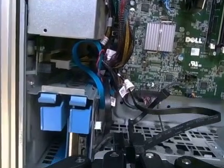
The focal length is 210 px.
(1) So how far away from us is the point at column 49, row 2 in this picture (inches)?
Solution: ~7.3 in.
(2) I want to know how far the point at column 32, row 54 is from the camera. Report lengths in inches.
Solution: ~8.5 in.
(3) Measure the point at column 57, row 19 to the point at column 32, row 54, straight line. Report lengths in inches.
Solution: ~2.0 in.
